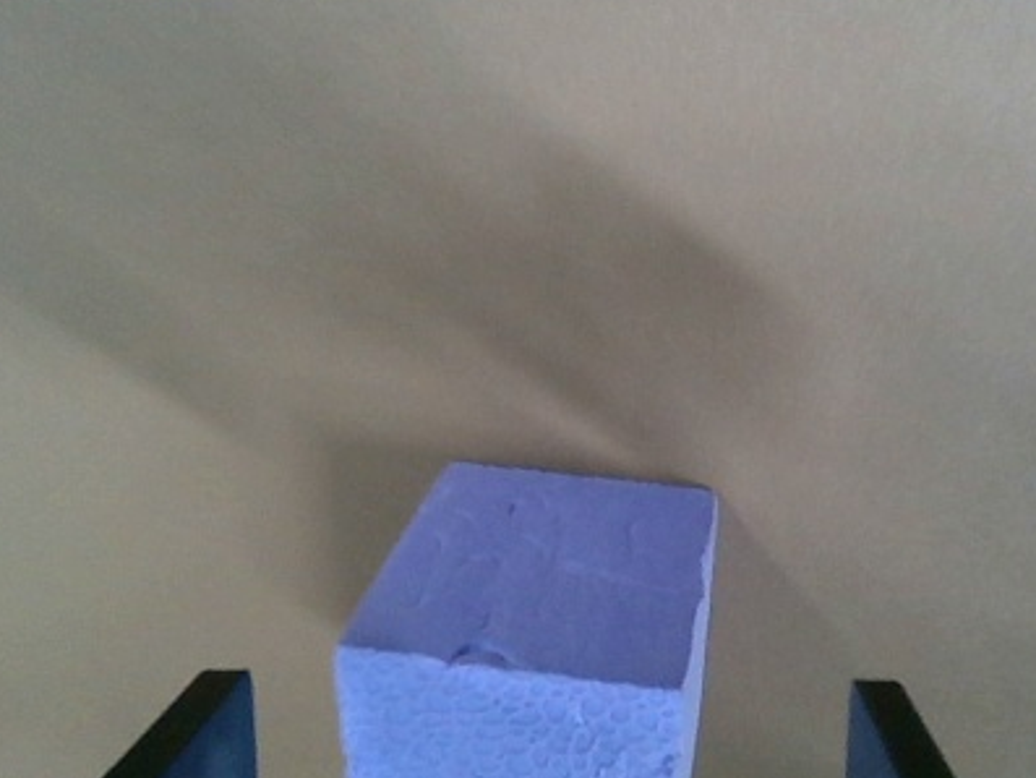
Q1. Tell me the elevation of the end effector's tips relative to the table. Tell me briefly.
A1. The drop is 0.060 metres.

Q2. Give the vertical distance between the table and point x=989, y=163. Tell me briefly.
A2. It's 0.000 metres up.

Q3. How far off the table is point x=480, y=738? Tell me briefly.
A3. Its height is 0.058 metres.

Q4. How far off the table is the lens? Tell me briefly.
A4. It's 0.182 metres up.

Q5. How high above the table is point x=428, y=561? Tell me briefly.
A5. It's 0.033 metres up.

